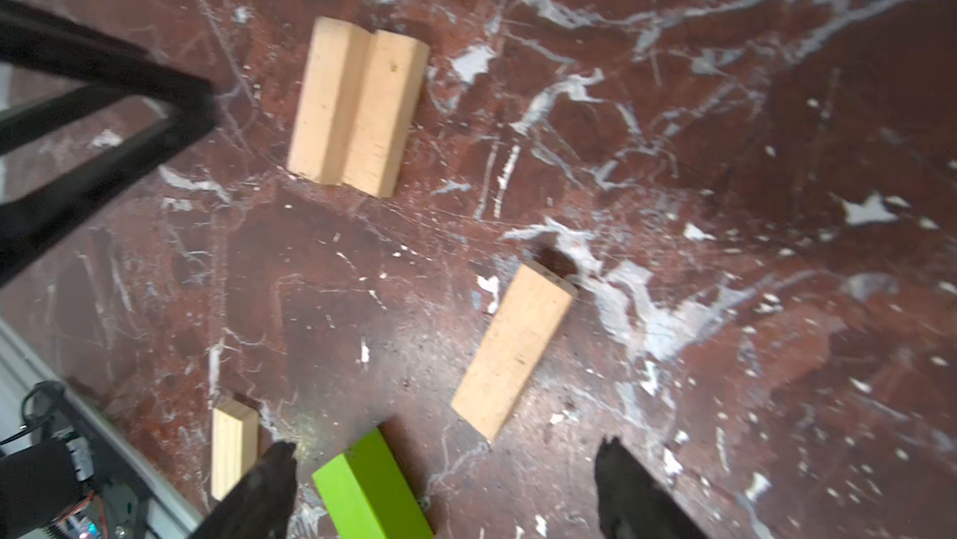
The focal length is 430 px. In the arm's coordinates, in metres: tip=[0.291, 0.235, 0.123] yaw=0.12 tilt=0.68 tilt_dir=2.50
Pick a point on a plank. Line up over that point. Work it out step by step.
Plank: at (540, 295)
Going straight down, the gripper lands at: (565, 329)
Error right in the picture ≈ -0.007 m
Error up in the picture ≈ 0.016 m
Picture right, in the arm's axes = (cos(yaw), sin(yaw)) = (cos(0.12), sin(0.12)) = (0.993, 0.120)
Picture up, in the arm's axes = (-sin(yaw), cos(yaw)) = (-0.120, 0.993)
Move = error right × picture right + error up × picture up = -0.007 × (0.993, 0.120) + 0.016 × (-0.120, 0.993) = (-0.009, 0.015) m
Target = tip + move = (0.291, 0.235) + (-0.009, 0.015) = (0.282, 0.250) m
Distance to move = √((-0.009)² + 0.015²) = 0.017 m
Already lined up (within 0.02 m)? 0.017 < 0.02, so yes
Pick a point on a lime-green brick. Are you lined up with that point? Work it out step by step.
Lime-green brick: at (360, 482)
Going straight down, the gripper lands at: (565, 329)
Error right in the picture ≈ -0.096 m
Error up in the picture ≈ -0.079 m
Picture right, in the arm's axes = (cos(yaw), sin(yaw)) = (cos(0.12), sin(0.12)) = (0.993, 0.120)
Picture up, in the arm's axes = (-sin(yaw), cos(yaw)) = (-0.120, 0.993)
Move = error right × picture right + error up × picture up = -0.096 × (0.993, 0.120) + (-0.079) × (-0.120, 0.993) = (-0.086, -0.090) m
Target = tip + move = (0.291, 0.235) + (-0.086, -0.090) = (0.205, 0.145) m
Distance to move = √((-0.086)² + (-0.090)²) = 0.124 m
Lined up (within 0.02 m)? 0.124 ≥ 0.02, so no
